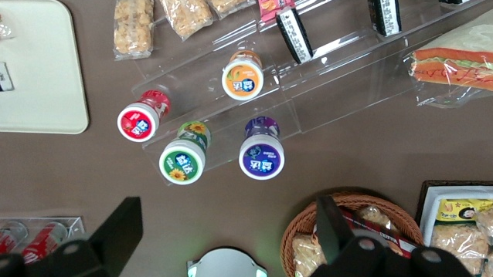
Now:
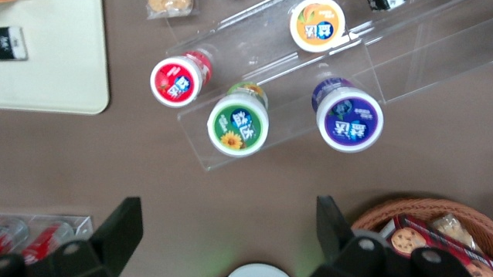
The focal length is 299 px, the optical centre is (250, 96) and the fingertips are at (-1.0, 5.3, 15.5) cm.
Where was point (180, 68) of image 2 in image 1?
[140, 114]
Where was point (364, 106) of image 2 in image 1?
[270, 149]
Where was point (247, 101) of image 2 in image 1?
[186, 148]
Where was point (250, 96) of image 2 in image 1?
[190, 141]
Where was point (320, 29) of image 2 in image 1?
[244, 84]
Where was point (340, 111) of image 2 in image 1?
[253, 153]
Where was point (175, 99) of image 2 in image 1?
[137, 136]
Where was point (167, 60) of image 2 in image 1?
[129, 108]
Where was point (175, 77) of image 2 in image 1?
[136, 121]
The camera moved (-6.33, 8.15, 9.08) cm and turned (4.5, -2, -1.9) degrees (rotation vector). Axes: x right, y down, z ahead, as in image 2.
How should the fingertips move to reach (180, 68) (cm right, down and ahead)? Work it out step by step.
Match in image 1: (140, 114)
Lens distortion: small
With the camera's turn undone = (140, 114) rotated by (-4.5, 2, 1.9) degrees = (150, 134)
Parallax in y = 134 − 68 = 66 px
Pixels from centre = 134 − 96 = 38 px
Depth = (focal length × move down − pixels from centre × move ahead) ÷ parallax = (299 × 8.15 − 38 × 9.08) ÷ 66 = (2436.85 − 345.04) ÷ 66 = 2091.81 ÷ 66 = 31.7 cm
Right of the camera = (x − centre x) × depth ÷ focal length = (180 − 250) × 31.7 ÷ 299 = -7.4 cm
Down from the camera = (y − centre y) × depth ÷ focal length = (68 − 96) × 31.7 ÷ 299 = -3.0 cm
Offset = (right, down, depth) − fingertips = (-7.4, -3.0, 31.7) − (-1.0, 5.3, 15.5) = (-6.4, -8.3, 16.2) cm
Would the fingertips close on that exact spot? no
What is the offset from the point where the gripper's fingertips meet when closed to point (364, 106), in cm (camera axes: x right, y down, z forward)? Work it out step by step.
Match in image 1: (270, 149)
Lens distortion: small
With the camera's turn undone = (270, 149) rotated by (-4.5, 2, 1.9) degrees = (279, 175)
Parallax in x = 279 − 364 = -85 px
Pixels from centre = 279 − 250 = 29 px
Depth = (focal length × move right − pixels from centre × move ahead) ÷ parallax = (299 × (-6.33) − 29 × 9.08) ÷ (-85) = (-1892.67 − 263.32) ÷ (-85) = -2155.99 ÷ (-85) = 25.4 cm
Right of the camera = (x − centre x) × depth ÷ focal length = (364 − 250) × 25.4 ÷ 299 = 9.7 cm
Down from the camera = (y − centre y) × depth ÷ focal length = (106 − 96) × 25.4 ÷ 299 = 0.8 cm
Offset = (right, down, depth) − fingertips = (9.7, 0.8, 25.4) − (-1.0, 5.3, 15.5) = (10.7, -4.5, 9.9) cm
Would the fingertips close on that exact spot? no
